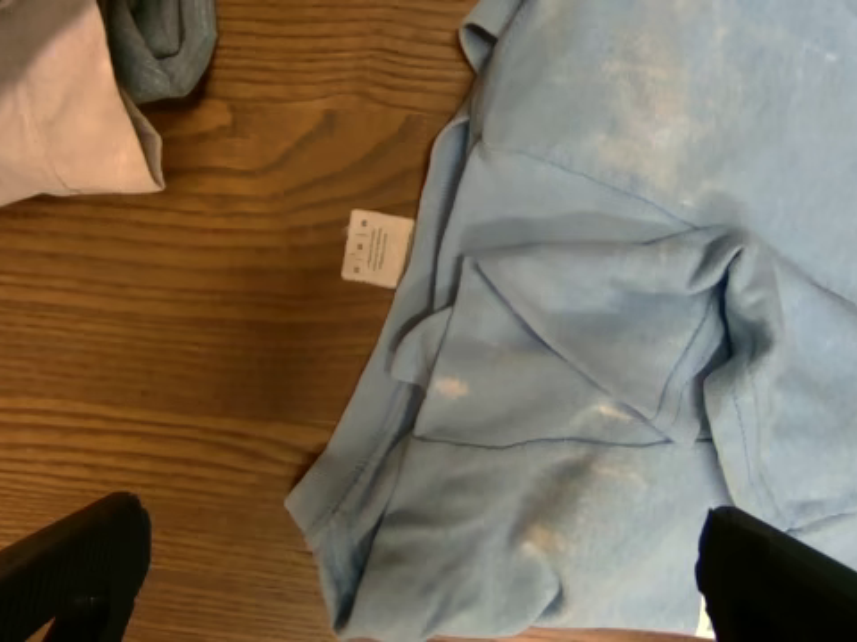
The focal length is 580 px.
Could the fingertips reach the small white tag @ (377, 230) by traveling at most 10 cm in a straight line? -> No.
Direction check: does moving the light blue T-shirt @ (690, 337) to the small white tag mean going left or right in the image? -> Left.
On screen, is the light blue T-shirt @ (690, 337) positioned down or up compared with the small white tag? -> Down.
